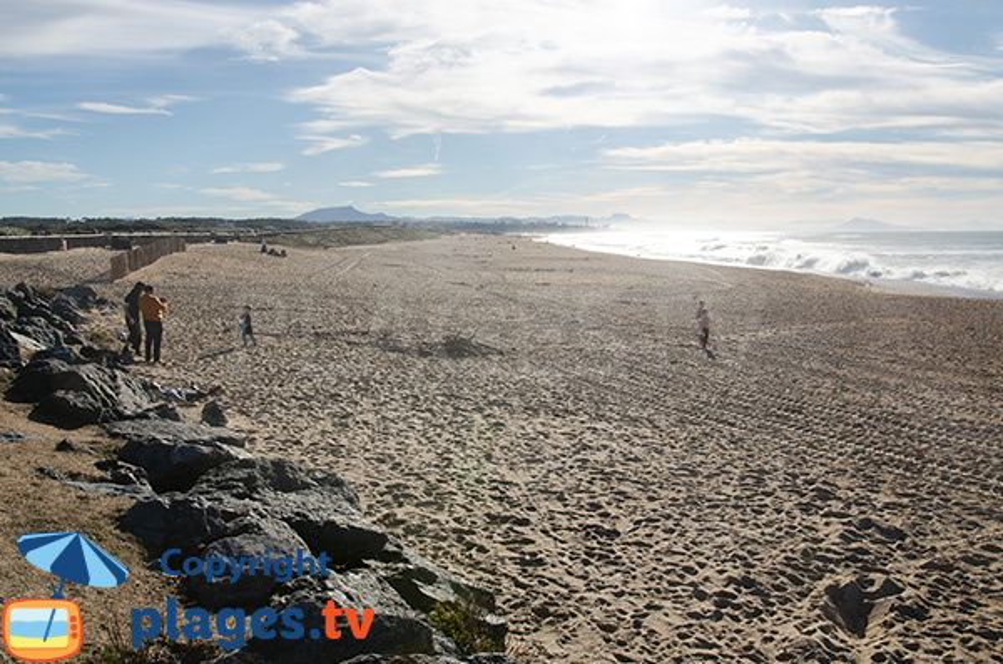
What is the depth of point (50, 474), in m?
5.44
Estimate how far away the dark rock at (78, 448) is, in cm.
630.1
